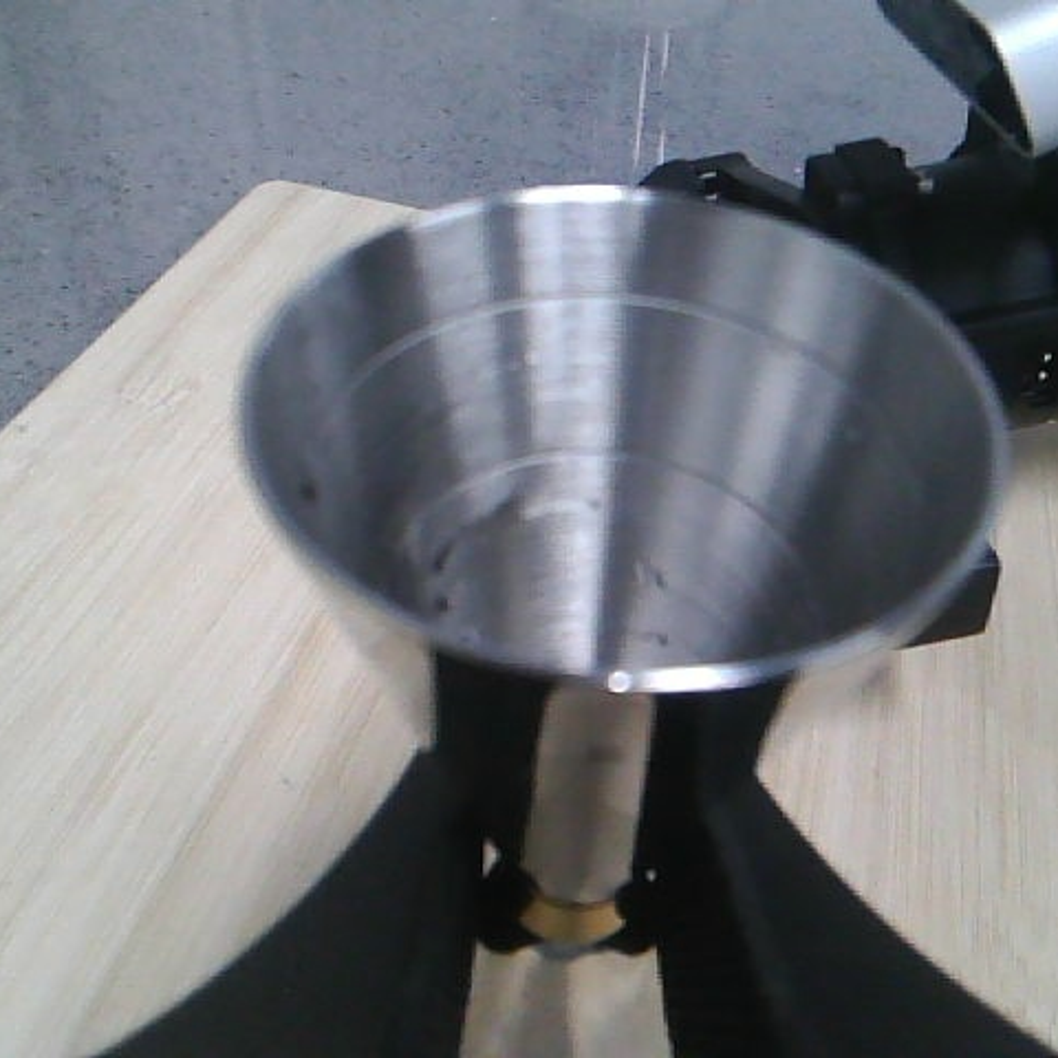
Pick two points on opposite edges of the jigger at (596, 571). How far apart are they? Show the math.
True span ≈ 7.3 cm
Endpoints: (596, 188), (596, 948)
Span in the image = 948 − 188 = 760 px
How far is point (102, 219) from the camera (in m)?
0.371
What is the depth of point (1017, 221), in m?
0.220
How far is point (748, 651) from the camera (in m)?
0.120
